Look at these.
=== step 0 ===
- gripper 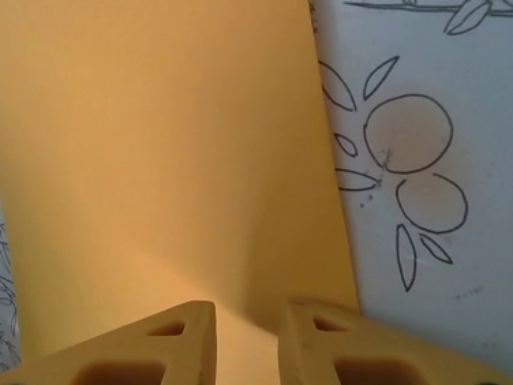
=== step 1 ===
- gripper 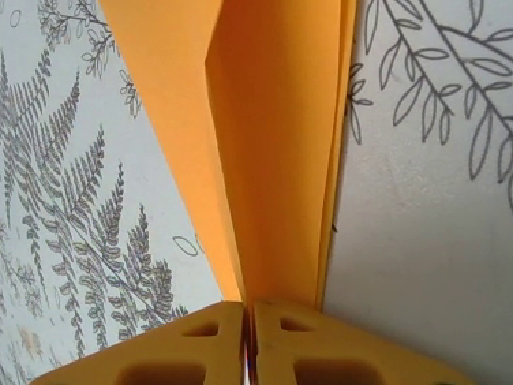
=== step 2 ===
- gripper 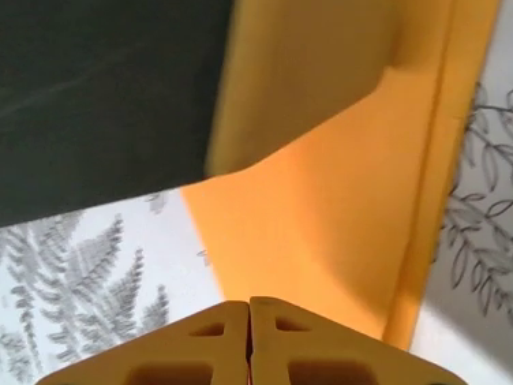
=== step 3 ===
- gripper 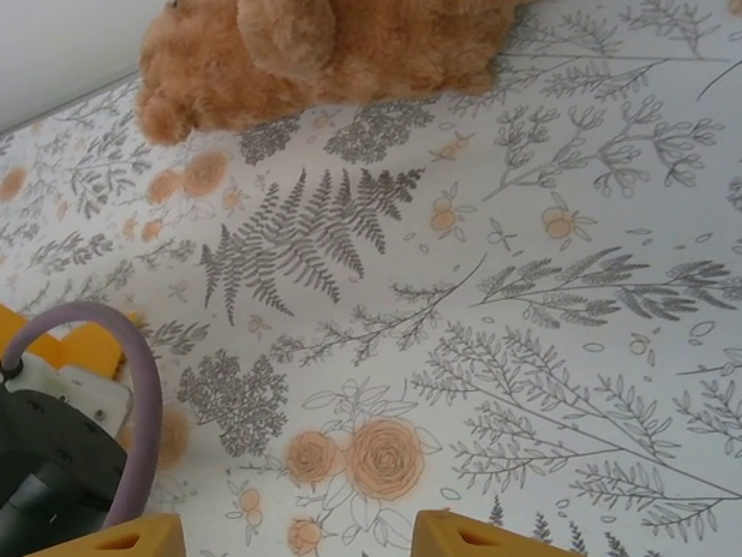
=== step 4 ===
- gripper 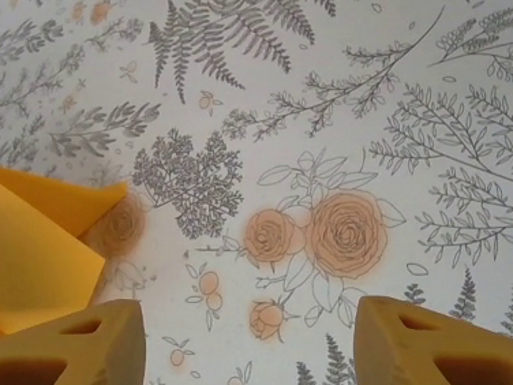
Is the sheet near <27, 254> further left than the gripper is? Yep
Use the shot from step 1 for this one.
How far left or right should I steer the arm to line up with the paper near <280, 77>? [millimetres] 5 millimetres to the right
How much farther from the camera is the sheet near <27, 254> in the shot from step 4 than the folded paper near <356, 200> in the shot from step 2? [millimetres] 210 millimetres
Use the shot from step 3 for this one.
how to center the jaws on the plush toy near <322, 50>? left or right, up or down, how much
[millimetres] 12 millimetres to the right, 78 millimetres up
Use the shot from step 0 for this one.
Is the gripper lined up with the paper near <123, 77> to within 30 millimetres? Nope
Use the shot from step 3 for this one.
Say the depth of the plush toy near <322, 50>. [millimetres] ~259 millimetres
